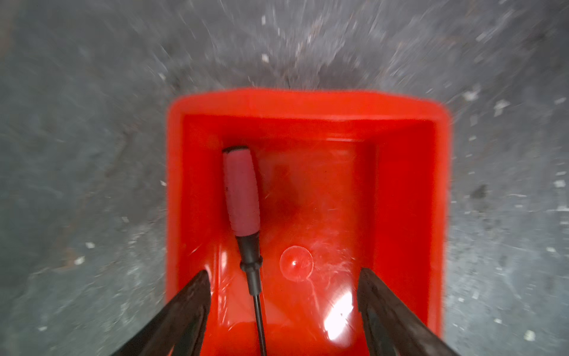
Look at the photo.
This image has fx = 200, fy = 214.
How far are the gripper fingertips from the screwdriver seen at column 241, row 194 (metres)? 0.056 m.
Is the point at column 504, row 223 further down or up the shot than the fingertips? Up.
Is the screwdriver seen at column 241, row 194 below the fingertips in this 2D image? No.
